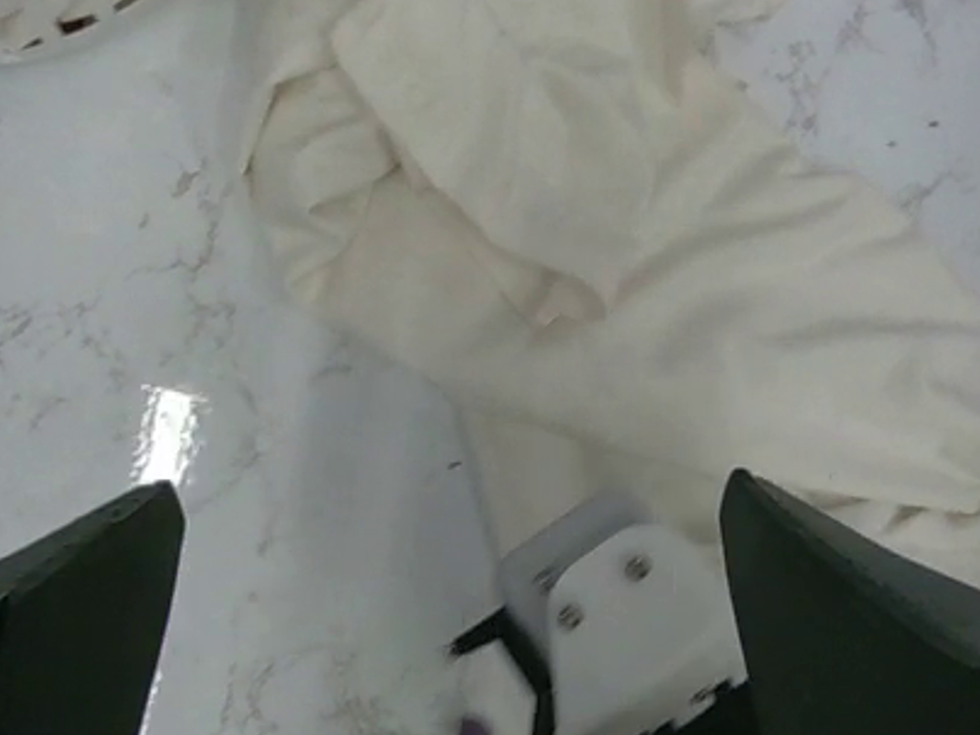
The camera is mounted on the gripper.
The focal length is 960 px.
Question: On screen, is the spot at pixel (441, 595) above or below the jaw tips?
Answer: The spot at pixel (441, 595) appears below the jaw tips in the image.

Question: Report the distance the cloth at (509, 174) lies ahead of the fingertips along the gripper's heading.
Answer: 23.7 cm ahead.

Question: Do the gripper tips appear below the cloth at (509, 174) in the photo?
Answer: Yep.

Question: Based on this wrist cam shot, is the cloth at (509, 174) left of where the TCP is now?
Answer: nope

